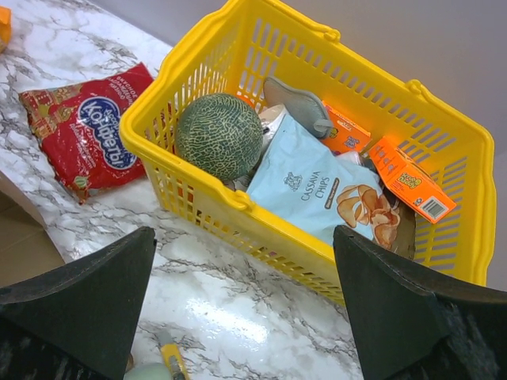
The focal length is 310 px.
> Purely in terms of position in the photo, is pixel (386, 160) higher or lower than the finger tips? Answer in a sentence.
In the photo, pixel (386, 160) appears higher than the finger tips.
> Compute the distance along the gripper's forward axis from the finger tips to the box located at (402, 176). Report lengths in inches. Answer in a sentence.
The forward offset of the box located at (402, 176) from the gripper's fingertips along the gripper's pointing direction is 8.7 inches.
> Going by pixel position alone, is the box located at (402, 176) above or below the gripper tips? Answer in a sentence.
In the image, the box located at (402, 176) is above the gripper tips.
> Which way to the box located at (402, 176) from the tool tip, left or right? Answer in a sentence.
To reach the box located at (402, 176), the hand has to go right.
